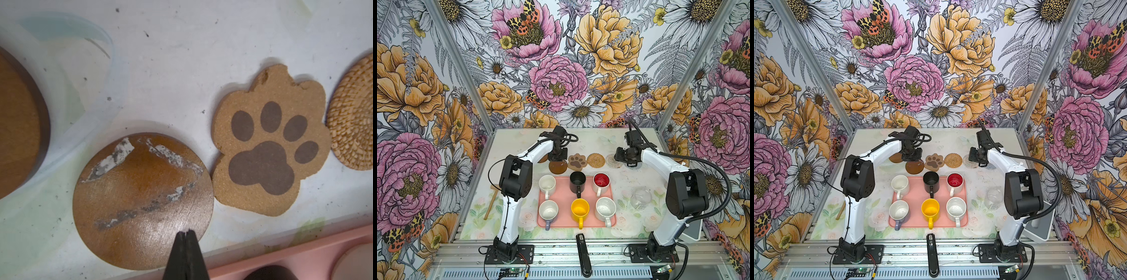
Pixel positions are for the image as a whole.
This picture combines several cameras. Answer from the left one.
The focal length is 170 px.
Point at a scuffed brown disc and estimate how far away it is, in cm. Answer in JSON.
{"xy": [142, 201], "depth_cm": 13.3}
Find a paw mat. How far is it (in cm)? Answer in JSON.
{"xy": [271, 146], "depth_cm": 14.8}
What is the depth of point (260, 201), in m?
0.158
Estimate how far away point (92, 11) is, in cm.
11.3
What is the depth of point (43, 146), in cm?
11.8
